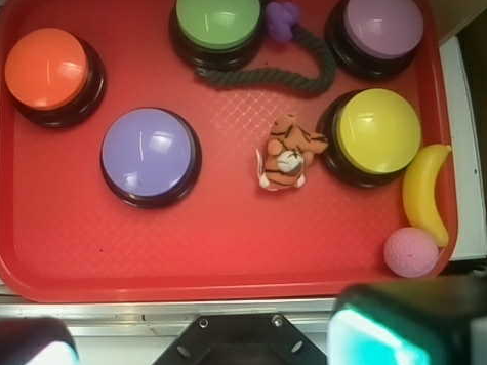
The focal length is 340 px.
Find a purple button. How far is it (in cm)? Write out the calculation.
Pixel: (150, 152)
Opposite edges: (100, 157), (200, 157)
Size in pixels = 200 - 100 = 100 px
Physical size ≈ 7.9 cm
Distance from the camera = focal length * physical size / size in pixels = 340 * 7.9 / 100 = 26.9 cm
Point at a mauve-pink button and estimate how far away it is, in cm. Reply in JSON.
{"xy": [382, 21], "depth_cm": 27.7}
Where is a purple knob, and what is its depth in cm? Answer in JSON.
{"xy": [283, 18], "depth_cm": 28.3}
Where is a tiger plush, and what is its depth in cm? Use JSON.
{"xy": [287, 154], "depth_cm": 26.2}
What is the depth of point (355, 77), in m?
0.304
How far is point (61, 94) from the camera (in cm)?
26.5
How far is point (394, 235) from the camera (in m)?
0.277
